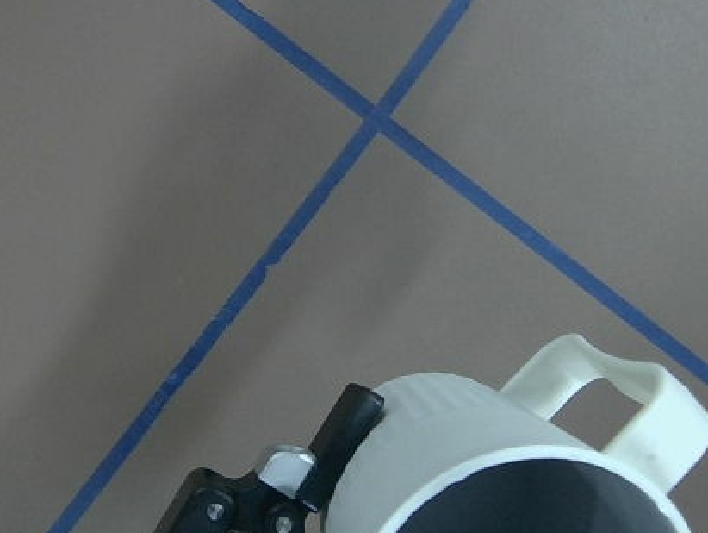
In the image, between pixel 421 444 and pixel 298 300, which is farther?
pixel 298 300

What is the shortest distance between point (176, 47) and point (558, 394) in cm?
28.3

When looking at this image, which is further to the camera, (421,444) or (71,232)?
(71,232)

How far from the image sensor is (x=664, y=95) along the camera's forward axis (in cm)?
46.5

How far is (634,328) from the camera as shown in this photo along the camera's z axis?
47.5 centimetres

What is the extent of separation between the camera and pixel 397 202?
0.45 metres

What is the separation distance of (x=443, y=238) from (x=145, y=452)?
8.14 inches

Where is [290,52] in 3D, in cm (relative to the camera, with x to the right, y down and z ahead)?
(-3.5, -11.8, 43.8)

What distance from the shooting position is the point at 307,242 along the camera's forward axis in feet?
1.47

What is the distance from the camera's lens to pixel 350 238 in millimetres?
451

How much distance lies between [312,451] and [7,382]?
270 mm

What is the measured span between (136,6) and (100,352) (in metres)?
0.19

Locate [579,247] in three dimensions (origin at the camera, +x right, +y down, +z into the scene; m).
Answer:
(0.129, -0.011, 0.467)

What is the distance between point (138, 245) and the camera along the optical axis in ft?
1.44

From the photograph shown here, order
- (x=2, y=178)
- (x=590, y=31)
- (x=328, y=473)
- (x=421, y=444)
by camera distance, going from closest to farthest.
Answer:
(x=421, y=444)
(x=328, y=473)
(x=2, y=178)
(x=590, y=31)

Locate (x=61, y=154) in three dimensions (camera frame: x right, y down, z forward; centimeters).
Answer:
(-16.0, -6.1, 42.8)

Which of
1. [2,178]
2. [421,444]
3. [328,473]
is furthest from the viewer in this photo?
[2,178]

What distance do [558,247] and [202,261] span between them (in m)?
0.20

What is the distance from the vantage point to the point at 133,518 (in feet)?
1.48

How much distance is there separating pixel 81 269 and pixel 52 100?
9.3 cm

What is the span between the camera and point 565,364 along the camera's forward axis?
26.3 centimetres

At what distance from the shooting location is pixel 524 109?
457mm

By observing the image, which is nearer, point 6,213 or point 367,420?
point 367,420
